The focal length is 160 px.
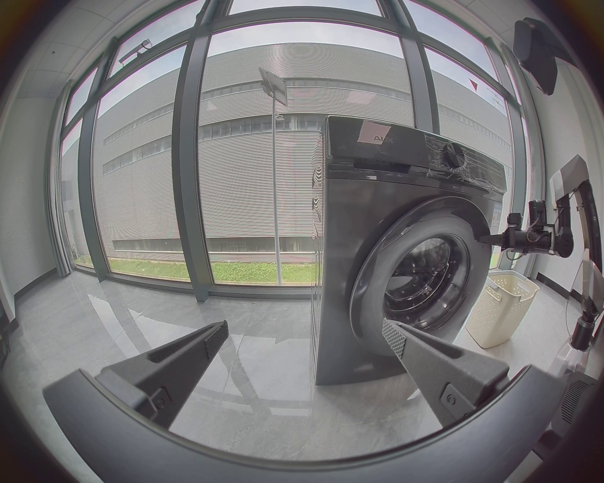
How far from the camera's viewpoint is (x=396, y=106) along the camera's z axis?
759 mm

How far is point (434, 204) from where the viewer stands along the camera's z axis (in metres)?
0.296

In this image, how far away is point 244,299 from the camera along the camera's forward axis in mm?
1058

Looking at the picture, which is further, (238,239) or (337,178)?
(238,239)

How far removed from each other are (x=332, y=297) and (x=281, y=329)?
587 mm

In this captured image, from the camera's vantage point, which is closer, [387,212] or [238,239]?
[387,212]

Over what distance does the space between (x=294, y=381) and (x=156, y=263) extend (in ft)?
4.435

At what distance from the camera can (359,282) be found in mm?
314

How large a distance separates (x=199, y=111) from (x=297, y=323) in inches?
56.86

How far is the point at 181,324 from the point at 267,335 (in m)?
0.532

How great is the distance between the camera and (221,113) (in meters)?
0.784

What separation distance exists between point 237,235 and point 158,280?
0.912 meters

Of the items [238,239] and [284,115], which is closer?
[284,115]

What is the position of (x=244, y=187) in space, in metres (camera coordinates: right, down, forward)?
(-0.338, -0.323, 0.926)

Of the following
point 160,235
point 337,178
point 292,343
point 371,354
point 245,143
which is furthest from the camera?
point 160,235

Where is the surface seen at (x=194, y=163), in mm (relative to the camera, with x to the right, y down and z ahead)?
(-662, -485, 843)

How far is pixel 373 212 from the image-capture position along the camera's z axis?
304 millimetres

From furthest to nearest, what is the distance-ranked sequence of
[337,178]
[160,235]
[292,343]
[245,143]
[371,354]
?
[160,235]
[245,143]
[292,343]
[371,354]
[337,178]

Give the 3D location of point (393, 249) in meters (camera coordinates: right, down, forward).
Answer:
(0.185, 0.017, 0.303)

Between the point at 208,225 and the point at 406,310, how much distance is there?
114.9 cm

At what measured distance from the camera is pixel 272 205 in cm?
95.7

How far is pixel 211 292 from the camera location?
1.051m

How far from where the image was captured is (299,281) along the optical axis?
1.100 meters
